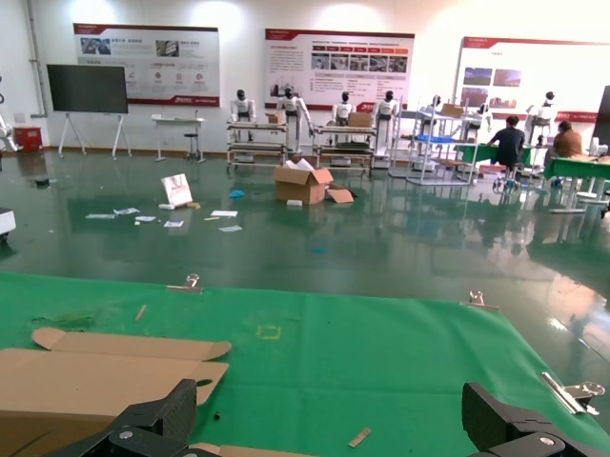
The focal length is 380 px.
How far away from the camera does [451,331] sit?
0.66 m

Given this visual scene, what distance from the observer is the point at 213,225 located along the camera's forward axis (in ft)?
12.28

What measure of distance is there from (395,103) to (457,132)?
3.951 feet

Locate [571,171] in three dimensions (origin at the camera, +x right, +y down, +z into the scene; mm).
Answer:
(2926, -655, 4090)

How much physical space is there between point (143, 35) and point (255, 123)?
242.0 centimetres

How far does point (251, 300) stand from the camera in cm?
73.5

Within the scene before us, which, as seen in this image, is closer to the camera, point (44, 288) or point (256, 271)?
point (44, 288)

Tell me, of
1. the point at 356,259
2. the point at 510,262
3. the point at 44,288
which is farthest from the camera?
the point at 510,262

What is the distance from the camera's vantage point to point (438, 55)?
6423 millimetres

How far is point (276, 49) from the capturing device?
21.270 ft

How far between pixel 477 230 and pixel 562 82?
4.03 meters

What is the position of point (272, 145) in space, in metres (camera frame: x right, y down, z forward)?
(-0.619, -1.519, 6.623)

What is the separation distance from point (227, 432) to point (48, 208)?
4.37 metres

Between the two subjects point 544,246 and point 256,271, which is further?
point 544,246

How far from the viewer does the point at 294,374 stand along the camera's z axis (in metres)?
0.53

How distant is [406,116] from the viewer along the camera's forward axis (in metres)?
6.54

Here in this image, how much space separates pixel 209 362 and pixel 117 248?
111.90 inches

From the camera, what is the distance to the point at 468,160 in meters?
6.15

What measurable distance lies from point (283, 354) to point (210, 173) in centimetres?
567.4

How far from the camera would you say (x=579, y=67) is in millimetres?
6172

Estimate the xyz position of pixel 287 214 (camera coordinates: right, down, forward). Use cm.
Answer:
(-22.3, -18.3, 423.7)

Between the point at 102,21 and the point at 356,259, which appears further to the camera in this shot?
the point at 102,21

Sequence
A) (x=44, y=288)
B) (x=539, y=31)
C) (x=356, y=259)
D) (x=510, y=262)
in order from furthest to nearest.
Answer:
(x=539, y=31) > (x=510, y=262) > (x=356, y=259) > (x=44, y=288)
